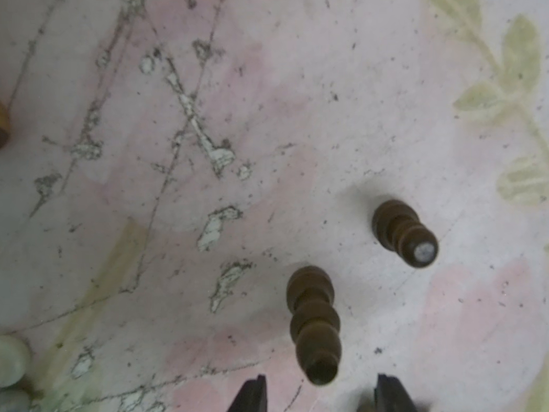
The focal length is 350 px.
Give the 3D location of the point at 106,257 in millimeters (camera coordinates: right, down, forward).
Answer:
(-54, 15, 124)

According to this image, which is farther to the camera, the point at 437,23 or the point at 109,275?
the point at 109,275

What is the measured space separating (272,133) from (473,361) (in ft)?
0.371

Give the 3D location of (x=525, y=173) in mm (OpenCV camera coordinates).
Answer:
(89, -11, 114)

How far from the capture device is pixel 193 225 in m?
0.121

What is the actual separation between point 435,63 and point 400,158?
30 mm

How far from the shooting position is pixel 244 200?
0.119m

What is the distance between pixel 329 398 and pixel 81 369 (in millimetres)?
88

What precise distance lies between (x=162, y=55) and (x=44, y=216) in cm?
6.0

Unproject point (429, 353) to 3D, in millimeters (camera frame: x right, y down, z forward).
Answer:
(60, 53, 130)

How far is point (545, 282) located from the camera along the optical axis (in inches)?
4.84

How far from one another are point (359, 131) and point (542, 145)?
66 millimetres

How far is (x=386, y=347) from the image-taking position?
5.11 inches

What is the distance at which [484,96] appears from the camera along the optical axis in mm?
109

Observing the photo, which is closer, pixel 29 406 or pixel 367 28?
pixel 367 28

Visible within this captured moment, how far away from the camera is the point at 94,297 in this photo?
5.01 inches

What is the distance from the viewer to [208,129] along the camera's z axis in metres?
0.114

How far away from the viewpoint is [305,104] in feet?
0.366

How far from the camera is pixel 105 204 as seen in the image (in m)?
0.120

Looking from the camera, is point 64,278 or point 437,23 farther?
point 64,278

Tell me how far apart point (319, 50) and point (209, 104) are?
0.123ft
